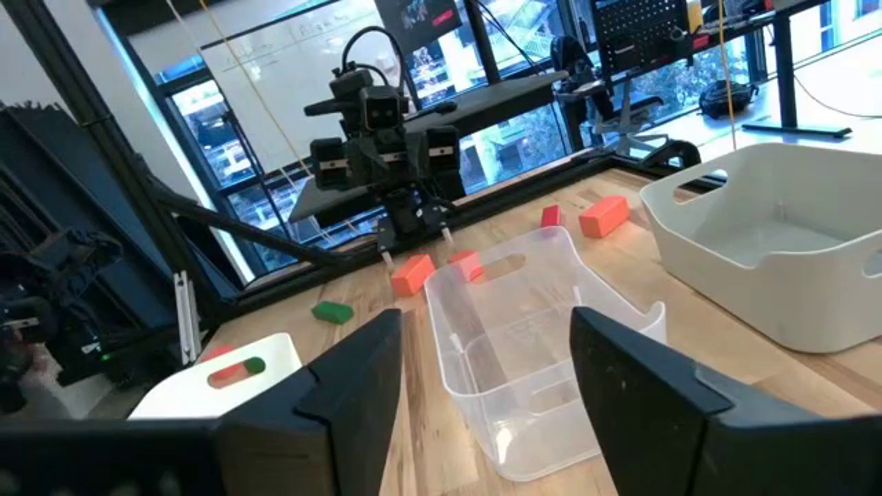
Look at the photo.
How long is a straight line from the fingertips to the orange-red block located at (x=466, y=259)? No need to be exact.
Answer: roughly 0.32 metres
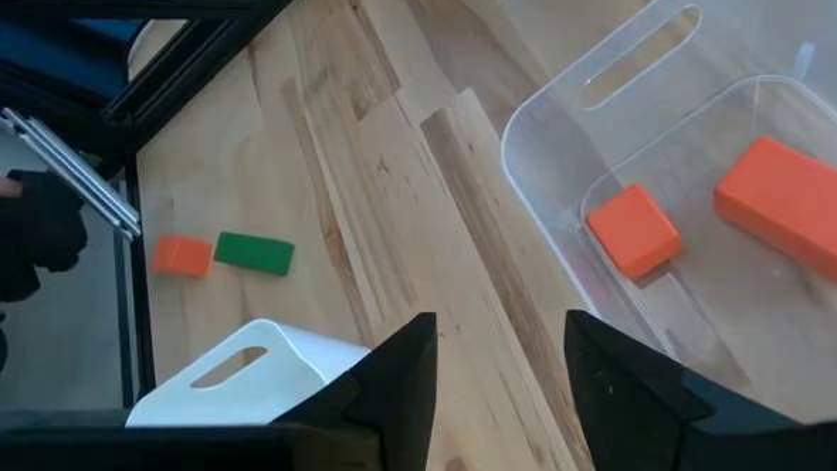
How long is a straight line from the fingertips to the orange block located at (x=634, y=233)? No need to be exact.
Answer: roughly 0.12 metres
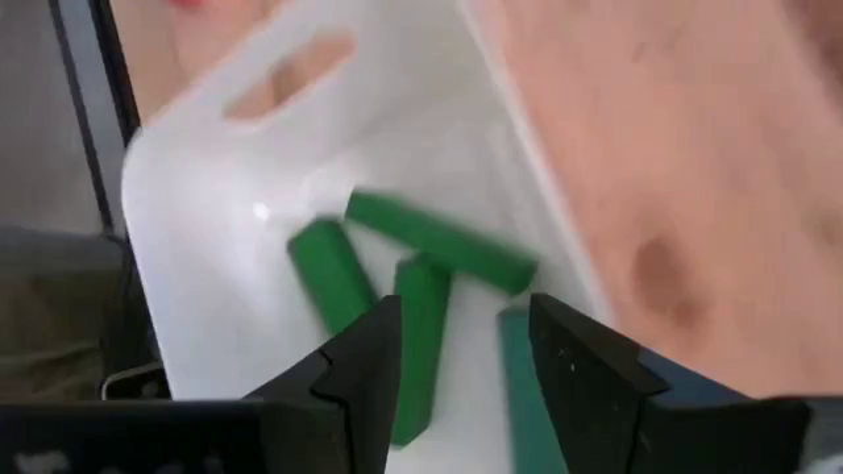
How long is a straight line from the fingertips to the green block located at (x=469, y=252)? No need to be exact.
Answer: roughly 0.06 metres
